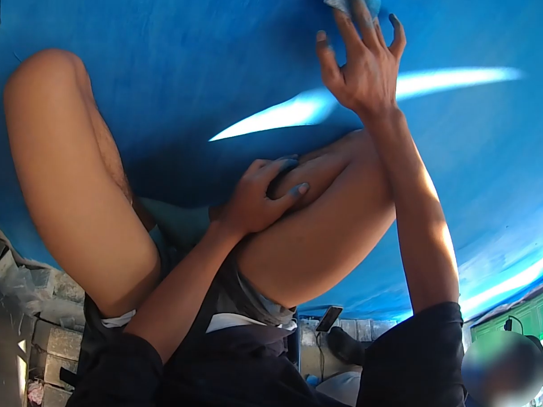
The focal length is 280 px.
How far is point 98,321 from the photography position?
1.013 feet

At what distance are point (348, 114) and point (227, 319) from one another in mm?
364

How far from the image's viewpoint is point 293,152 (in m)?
0.456

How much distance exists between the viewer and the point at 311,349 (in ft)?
3.413

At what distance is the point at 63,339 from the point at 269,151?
2.933 feet

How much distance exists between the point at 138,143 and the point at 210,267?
9.64 inches

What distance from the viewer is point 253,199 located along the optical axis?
0.408 m

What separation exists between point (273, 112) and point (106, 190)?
0.258 meters

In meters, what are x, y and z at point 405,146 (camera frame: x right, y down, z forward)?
(0.161, -0.069, 0.296)

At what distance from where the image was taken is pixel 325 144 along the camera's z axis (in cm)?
44.1

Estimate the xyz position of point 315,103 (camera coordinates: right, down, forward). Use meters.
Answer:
(0.068, -0.147, 0.385)

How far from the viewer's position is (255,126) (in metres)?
0.416

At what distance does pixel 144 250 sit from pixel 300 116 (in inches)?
11.86

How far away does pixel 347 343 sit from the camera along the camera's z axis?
1066mm

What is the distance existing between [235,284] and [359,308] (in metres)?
0.900

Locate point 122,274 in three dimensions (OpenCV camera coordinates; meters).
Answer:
(-0.191, 0.090, 0.309)

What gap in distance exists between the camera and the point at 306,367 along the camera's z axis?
3.310 feet

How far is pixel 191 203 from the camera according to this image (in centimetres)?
51.5
